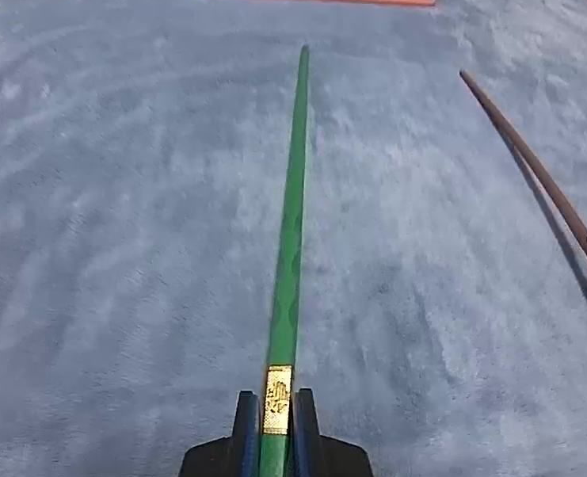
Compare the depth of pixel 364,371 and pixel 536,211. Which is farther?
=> Pixel 536,211.
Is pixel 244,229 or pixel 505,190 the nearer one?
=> Pixel 244,229.
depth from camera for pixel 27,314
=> 0.149 m.
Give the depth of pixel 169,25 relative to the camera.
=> 0.277 m.
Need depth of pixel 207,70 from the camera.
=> 0.247 m.
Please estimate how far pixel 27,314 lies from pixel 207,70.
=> 0.158 m.
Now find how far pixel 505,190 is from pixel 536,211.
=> 0.018 m.
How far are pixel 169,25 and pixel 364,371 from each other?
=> 0.237 m.
